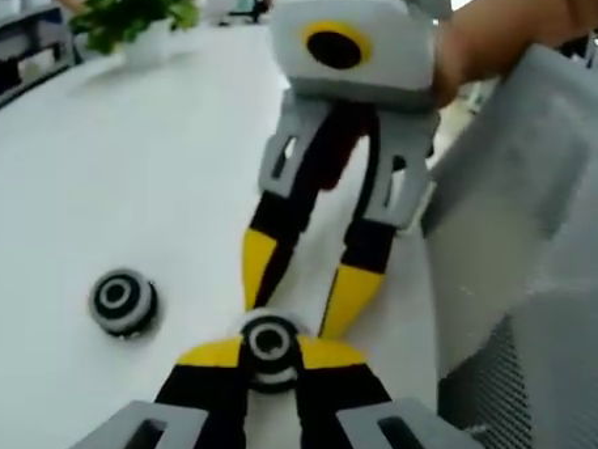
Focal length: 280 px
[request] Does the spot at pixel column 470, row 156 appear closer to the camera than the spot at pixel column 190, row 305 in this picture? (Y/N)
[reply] N.
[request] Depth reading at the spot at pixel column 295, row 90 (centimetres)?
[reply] Roughly 14.5 centimeters.
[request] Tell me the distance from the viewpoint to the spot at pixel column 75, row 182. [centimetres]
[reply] Roughly 22.4 centimeters.
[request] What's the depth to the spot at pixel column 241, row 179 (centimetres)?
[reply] Roughly 24.4 centimeters.
